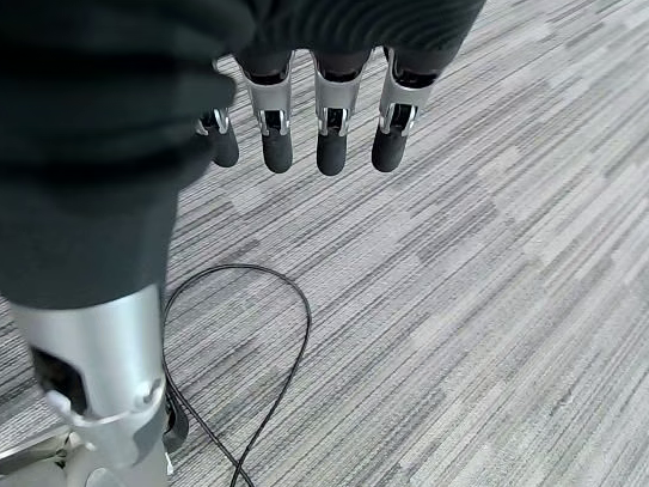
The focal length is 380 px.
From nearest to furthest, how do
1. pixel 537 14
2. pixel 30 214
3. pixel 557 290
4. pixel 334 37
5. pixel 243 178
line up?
1. pixel 30 214
2. pixel 334 37
3. pixel 243 178
4. pixel 557 290
5. pixel 537 14

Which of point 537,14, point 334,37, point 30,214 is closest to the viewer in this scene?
point 30,214

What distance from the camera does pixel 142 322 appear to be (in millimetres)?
72

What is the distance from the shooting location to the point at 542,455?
0.671m

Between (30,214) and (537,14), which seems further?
(537,14)

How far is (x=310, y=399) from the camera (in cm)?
54.2

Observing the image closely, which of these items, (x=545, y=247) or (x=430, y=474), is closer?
(x=430, y=474)

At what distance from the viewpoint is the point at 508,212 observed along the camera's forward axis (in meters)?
0.780

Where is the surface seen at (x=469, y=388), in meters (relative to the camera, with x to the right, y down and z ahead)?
(0.247, 0.249, 0.646)

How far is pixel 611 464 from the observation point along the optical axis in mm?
730

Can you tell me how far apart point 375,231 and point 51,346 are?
0.603 m

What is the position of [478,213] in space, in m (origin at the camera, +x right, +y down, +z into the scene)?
(0.296, -0.057, 0.751)

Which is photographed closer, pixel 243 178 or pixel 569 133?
pixel 243 178

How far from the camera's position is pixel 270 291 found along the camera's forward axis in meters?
0.557

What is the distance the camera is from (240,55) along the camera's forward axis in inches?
4.72

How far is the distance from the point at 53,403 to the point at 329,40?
0.315ft

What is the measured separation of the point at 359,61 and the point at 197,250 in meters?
0.449

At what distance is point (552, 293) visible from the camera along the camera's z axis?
774mm

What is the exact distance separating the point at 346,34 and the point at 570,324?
873mm

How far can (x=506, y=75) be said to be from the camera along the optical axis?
87.0cm

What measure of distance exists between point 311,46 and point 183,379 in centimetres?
49.7

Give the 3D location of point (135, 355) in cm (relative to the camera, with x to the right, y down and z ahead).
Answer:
(-3.9, 2.3, 7.3)
